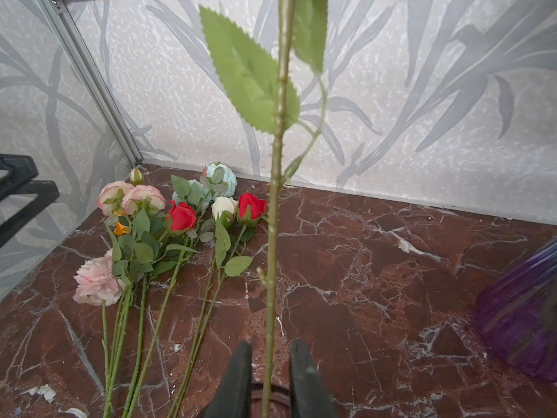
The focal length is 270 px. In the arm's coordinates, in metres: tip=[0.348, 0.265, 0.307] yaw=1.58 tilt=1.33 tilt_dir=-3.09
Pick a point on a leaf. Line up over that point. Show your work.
Leaf: at (238, 263)
Going straight down, the gripper lands: below the image
Gap right in the image: about -0.085 m
Gap up in the image: about 0.232 m
Image right, in the arm's axes = (cos(yaw), sin(yaw)) = (cos(1.58), sin(1.58)) = (-0.009, 1.000)
Image up, in the arm's axes = (-sin(yaw), cos(yaw)) = (-1.000, -0.009)
Move = gap right * image right + gap up * image up = -0.085 * (-0.009, 1.000) + 0.232 * (-1.000, -0.009) = (-0.231, -0.087) m
Target = tip + move = (0.348, 0.265) + (-0.231, -0.087) = (0.117, 0.178) m
Distance to move = sqrt((-0.231)^2 + (-0.087)^2) = 0.247 m
Lined up to begin with (within 0.02 m)? 0.247 >= 0.02, so no
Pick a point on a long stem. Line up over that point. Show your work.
Long stem: at (286, 8)
Going straight down, the gripper lands: below the image
Gap right in the image: about 0.022 m
Gap up in the image: about 0.068 m
Image right, in the arm's axes = (cos(yaw), sin(yaw)) = (cos(1.58), sin(1.58)) = (-0.009, 1.000)
Image up, in the arm's axes = (-sin(yaw), cos(yaw)) = (-1.000, -0.009)
Move = gap right * image right + gap up * image up = 0.022 * (-0.009, 1.000) + 0.068 * (-1.000, -0.009) = (-0.068, 0.021) m
Target = tip + move = (0.348, 0.265) + (-0.068, 0.021) = (0.280, 0.286) m
Distance to move = sqrt((-0.068)^2 + 0.021^2) = 0.071 m
Lined up to begin with (within 0.02 m)? 0.071 >= 0.02, so no
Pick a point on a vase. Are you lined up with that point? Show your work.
Vase: at (556, 310)
Going straight down, the gripper lands: below the image
Gap right in the image: about 0.262 m
Gap up in the image: about 0.093 m
Image right, in the arm's axes = (cos(yaw), sin(yaw)) = (cos(1.58), sin(1.58)) = (-0.009, 1.000)
Image up, in the arm's axes = (-sin(yaw), cos(yaw)) = (-1.000, -0.009)
Move = gap right * image right + gap up * image up = 0.262 * (-0.009, 1.000) + 0.093 * (-1.000, -0.009) = (-0.095, 0.261) m
Target = tip + move = (0.348, 0.265) + (-0.095, 0.261) = (0.253, 0.526) m
Distance to move = sqrt((-0.095)^2 + 0.261^2) = 0.278 m
Lined up (within 0.02 m)? 0.278 >= 0.02, so no
